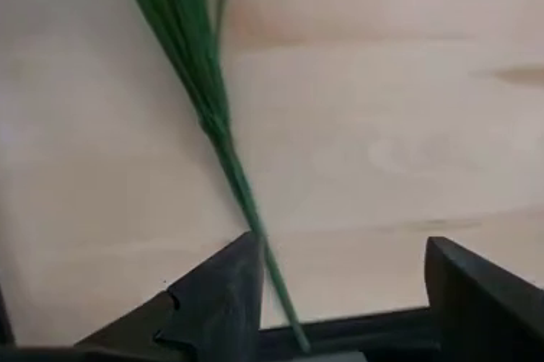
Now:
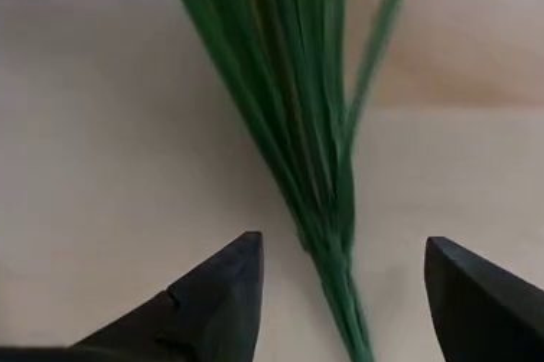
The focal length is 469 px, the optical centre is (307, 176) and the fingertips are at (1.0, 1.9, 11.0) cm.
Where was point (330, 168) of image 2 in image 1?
[210, 76]
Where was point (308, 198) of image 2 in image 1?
[200, 94]
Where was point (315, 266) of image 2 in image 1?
[210, 140]
